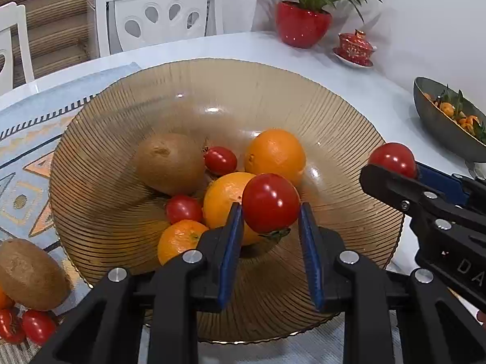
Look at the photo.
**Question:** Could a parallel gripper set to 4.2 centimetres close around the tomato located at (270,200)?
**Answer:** Yes.

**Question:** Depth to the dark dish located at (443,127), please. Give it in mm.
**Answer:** 364 millimetres.

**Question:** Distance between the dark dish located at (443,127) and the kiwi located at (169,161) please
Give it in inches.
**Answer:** 16.8 inches.

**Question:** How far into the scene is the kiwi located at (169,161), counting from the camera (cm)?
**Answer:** 17.3 centimetres.

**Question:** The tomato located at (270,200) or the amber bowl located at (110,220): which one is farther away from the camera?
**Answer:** The amber bowl.

